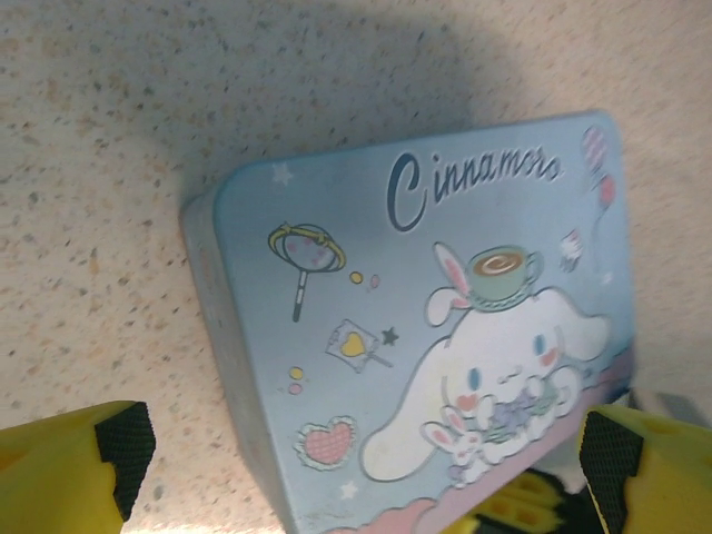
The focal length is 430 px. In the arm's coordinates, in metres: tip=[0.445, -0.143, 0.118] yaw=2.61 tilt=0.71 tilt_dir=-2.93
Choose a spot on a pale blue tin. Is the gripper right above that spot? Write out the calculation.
Pale blue tin: at (445, 245)
Where the gripper would land: (305, 390)
Error right in the image ≈ 0.048 m
Error up in the image ≈ 0.041 m
Image right, in the arm's axes = (cos(yaw), sin(yaw)) = (cos(2.61), sin(2.61)) = (-0.862, 0.507)
Image up, in the arm's axes = (-sin(yaw), cos(yaw)) = (-0.507, -0.862)
Move = error right × image right + error up × image up = 0.048 × (-0.862, 0.507) + 0.041 × (-0.507, -0.862) = (-0.062, -0.011) m
Target = tip + move = (0.445, -0.143) + (-0.062, -0.011) = (0.383, -0.154) m
Length of the move = √((-0.062)² + (-0.011)²) = 0.063 m
Lined up (within 0.02 m)? 0.063 ≥ 0.02, so no
